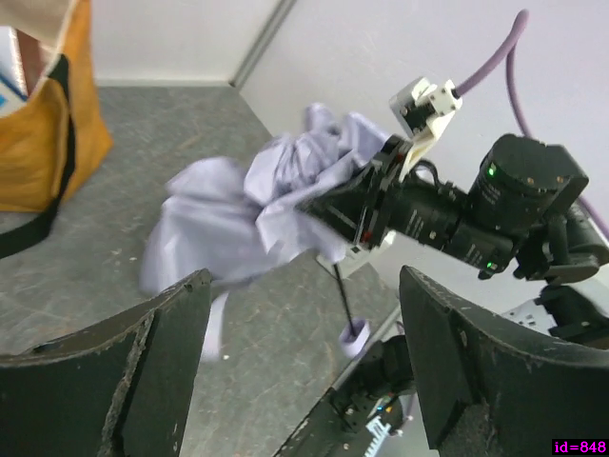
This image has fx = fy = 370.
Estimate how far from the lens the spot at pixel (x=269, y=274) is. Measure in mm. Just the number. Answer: 702
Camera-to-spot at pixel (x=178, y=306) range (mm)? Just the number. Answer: 111
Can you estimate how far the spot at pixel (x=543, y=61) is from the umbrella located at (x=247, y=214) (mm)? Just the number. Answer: 615
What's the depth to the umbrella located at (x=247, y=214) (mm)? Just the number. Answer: 397
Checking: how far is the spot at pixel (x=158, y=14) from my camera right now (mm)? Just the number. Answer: 692
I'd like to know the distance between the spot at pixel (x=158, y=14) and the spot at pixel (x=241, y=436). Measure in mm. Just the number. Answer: 737
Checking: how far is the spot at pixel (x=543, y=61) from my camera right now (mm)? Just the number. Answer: 655
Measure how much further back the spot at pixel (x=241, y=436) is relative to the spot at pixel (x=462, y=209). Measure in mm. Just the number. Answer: 184
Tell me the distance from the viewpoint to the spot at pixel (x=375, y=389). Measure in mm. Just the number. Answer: 642
